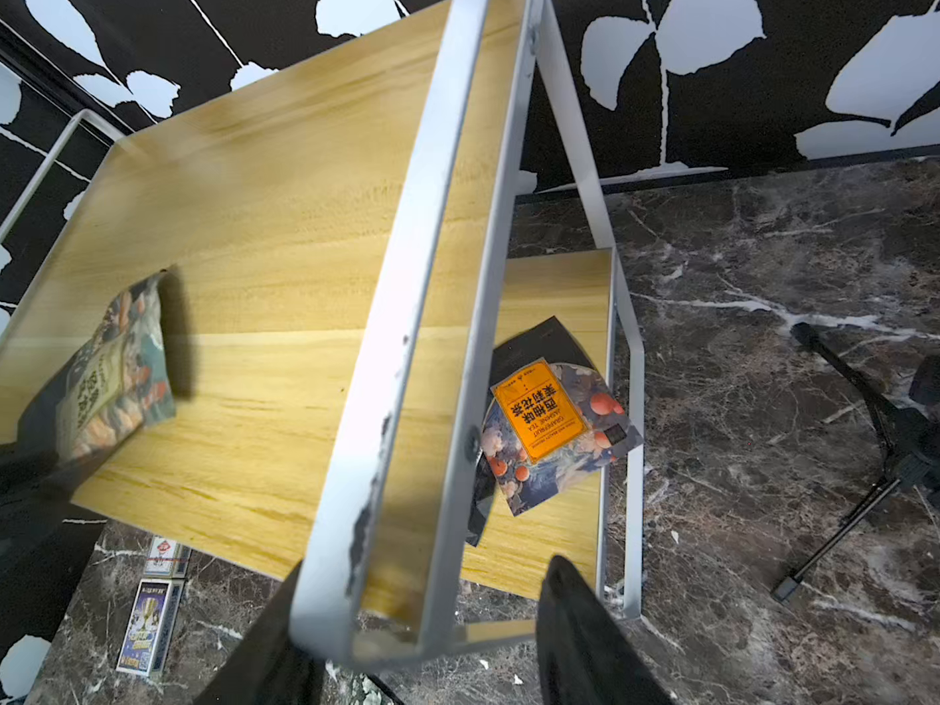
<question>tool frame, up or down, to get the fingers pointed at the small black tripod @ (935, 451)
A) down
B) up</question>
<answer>A</answer>
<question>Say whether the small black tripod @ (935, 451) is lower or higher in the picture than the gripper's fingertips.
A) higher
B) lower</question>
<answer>A</answer>
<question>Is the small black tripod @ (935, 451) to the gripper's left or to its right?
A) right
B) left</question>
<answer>A</answer>
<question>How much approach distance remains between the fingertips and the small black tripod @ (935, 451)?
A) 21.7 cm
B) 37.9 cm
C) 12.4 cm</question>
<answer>C</answer>
